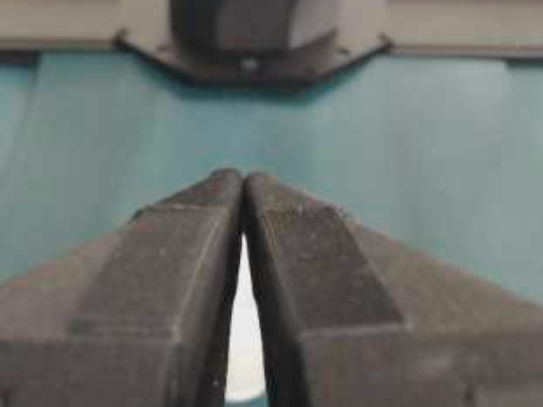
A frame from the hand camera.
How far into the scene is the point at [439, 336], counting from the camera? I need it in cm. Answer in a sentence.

Measured from the camera, the point at [439, 336] is 9.7 centimeters away.

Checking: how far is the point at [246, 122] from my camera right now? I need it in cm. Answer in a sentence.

Looking through the camera, the point at [246, 122] is about 70.4 centimeters away.

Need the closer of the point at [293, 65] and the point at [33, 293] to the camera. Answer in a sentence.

In the depth comparison of the point at [293, 65] and the point at [33, 293], the closer one is the point at [33, 293].

